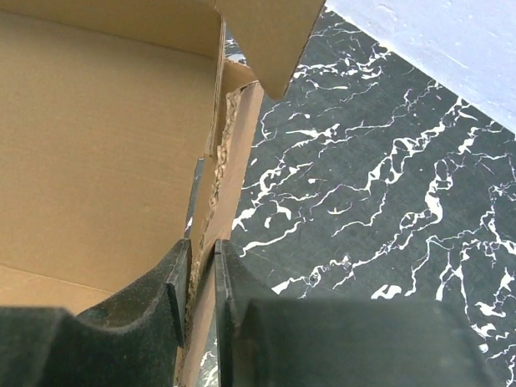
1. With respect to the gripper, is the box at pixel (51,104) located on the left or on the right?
Left
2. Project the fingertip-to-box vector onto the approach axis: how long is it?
About 7.0 centimetres
